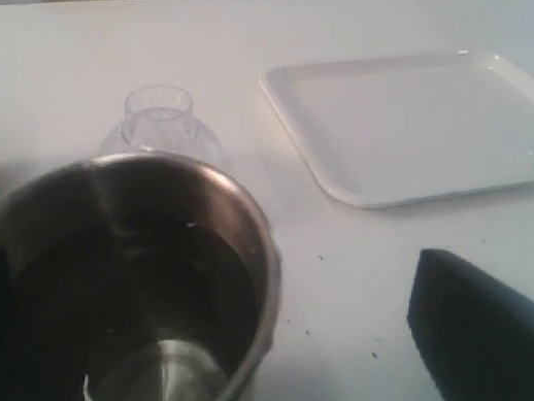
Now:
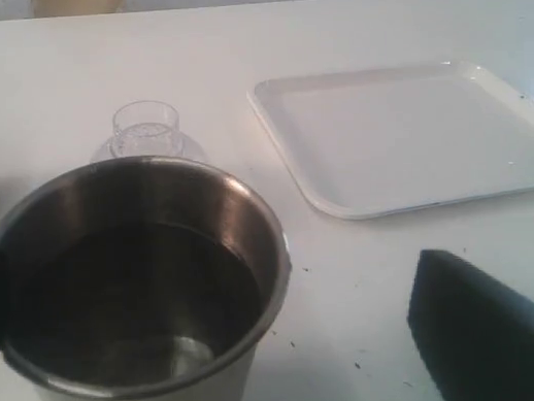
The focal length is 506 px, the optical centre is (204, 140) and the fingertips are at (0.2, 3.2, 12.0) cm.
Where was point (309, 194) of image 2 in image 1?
[323, 181]
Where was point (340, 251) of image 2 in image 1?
[354, 239]
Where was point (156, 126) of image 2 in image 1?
[168, 111]
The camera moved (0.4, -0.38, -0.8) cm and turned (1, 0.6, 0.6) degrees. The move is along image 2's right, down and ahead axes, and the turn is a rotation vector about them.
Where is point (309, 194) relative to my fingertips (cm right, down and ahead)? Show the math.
Match in image 1: (323, 181)
Lens distortion: small
Corrected for the turn = (323, 181) rotated by (-1, -0.6, -0.6) degrees = (318, 189)
Disparity in x = 318 - 309 = 9 px, too small to triangulate
Depth: about 33.9 cm
Right of the camera = (x - centre x) * depth / focal length = (309 - 204) * 33.9 / 506 = 7.0 cm
Down from the camera = (y - centre y) * depth / focal length = (194 - 140) * 33.9 / 506 = 3.6 cm
Offset = (right, down, depth) - fingertips = (7.0, 3.6, 33.9) - (0.2, 3.2, 12.0) = (6.8, 0.4, 21.9) cm
Between the fingers? no
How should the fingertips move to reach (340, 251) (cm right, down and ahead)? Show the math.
Match in image 1: (354, 239)
Lens distortion: small
Corrected for the turn = (354, 239) rotated by (-1, -0.6, -0.6) degrees = (350, 246)
Disparity in x = 350 - 340 = 10 px
Pixels from centre = 350 - 204 = 146 px
Depth = (focal length * move right - pixels from centre * move ahead) / disparity = (506 * 0.4 - 146 * (-0.8)) / 10 = (202.4 - (-116.8)) / 10 = 319.2 / 10 = 31.9 cm
Right of the camera = (x - centre x) * depth / focal length = (340 - 204) * 31.9 / 506 = 8.6 cm
Down from the camera = (y - centre y) * depth / focal length = (251 - 140) * 31.9 / 506 = 7.0 cm
Offset = (right, down, depth) - fingertips = (8.6, 7.0, 31.9) - (0.2, 3.2, 12.0) = (8.4, 3.8, 19.9) cm
Between the fingers? no
